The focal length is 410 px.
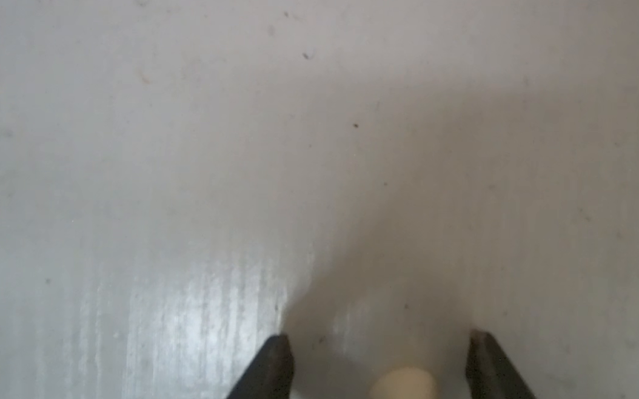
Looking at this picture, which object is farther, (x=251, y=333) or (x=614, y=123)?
(x=251, y=333)

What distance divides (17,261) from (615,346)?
0.141m

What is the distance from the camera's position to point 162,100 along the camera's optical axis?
0.096 m

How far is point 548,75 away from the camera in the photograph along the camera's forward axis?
0.272 feet

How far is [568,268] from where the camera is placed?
0.305 ft

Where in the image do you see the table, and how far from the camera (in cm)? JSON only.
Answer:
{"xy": [160, 25], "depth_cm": 9.2}

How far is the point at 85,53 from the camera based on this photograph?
95 millimetres

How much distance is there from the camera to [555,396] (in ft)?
0.330

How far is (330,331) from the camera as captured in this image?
0.347ft

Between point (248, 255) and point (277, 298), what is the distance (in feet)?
0.039

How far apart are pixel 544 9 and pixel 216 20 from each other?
0.240ft

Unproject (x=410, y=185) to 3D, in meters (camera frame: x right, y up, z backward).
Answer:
(0.022, 0.003, -0.094)

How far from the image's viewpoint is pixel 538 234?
9.2 centimetres

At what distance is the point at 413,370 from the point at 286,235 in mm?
43

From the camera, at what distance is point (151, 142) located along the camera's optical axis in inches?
3.87

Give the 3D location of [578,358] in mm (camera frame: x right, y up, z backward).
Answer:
(63, -36, -98)
